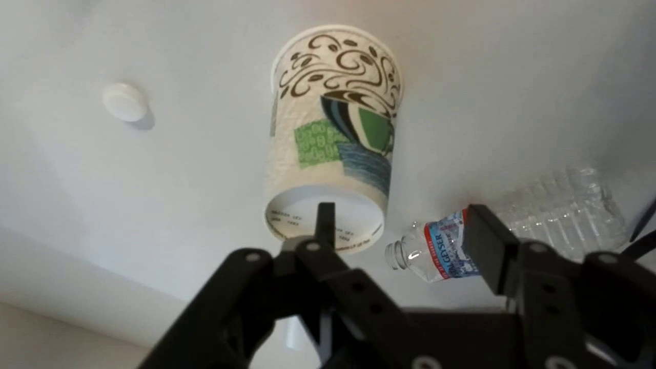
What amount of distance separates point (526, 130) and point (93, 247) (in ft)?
1.53

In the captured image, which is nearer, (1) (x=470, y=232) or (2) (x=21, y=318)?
(1) (x=470, y=232)

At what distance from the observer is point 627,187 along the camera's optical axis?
31.1 centimetres

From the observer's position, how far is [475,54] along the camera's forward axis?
232 mm

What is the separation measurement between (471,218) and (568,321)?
7.8 cm

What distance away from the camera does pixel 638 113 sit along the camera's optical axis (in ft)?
0.84

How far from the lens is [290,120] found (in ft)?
0.61

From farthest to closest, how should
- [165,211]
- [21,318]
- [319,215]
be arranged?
[21,318] > [165,211] > [319,215]

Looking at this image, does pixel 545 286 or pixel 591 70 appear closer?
pixel 545 286

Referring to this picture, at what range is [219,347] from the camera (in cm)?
8.2

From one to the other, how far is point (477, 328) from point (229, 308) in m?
0.06

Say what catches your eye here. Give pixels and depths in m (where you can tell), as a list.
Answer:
- paper cup [333,138]: 0.172 m
- clear bottle [564,221]

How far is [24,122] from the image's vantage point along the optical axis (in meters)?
0.30

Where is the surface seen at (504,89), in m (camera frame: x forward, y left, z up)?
(0.250, -0.116, 0.064)

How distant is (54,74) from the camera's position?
262mm

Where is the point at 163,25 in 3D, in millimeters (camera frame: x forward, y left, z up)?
(230, 102, 98)

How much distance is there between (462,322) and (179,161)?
0.928 ft

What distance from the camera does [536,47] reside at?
0.23m
